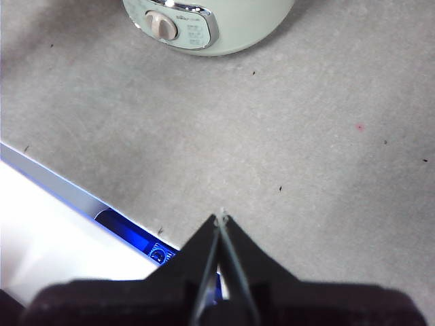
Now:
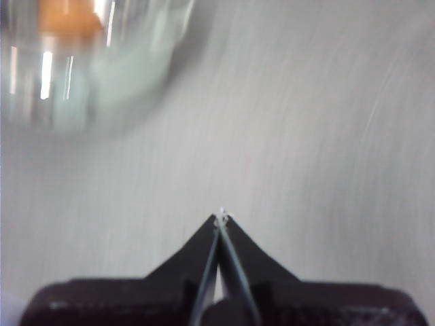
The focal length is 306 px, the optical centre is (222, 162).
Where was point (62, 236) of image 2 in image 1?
[171, 161]
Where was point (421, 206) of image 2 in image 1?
out of view
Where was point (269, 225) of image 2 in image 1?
[375, 192]
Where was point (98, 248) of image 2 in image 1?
[201, 179]
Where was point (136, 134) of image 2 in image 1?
[248, 70]
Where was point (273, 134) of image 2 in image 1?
[401, 91]
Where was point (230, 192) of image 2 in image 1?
[338, 149]
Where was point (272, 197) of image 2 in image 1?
[385, 162]
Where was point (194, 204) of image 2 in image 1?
[298, 154]
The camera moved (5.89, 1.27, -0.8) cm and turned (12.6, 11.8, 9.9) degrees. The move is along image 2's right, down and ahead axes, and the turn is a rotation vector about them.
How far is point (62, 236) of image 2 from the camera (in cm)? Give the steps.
In image 1: (171, 161)
Lens distortion: small
Corrected for the turn = (171, 161) rotated by (-12.6, -11.8, -9.9) degrees = (107, 247)
Disparity in x = 107 − 62 = 45 px
Pixels from centre = 107 − 222 = -115 px
Depth = (focal length × move right − pixels from centre × move ahead) ÷ disparity = (306 × 5.89 − (-115) × (-0.8)) ÷ 45 = (1802.34 − 92) ÷ 45 = 1710.34 ÷ 45 = 38.0 cm
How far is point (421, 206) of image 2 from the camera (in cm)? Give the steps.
In image 1: out of view, so can't triangulate
Depth ≈ 44.7 cm
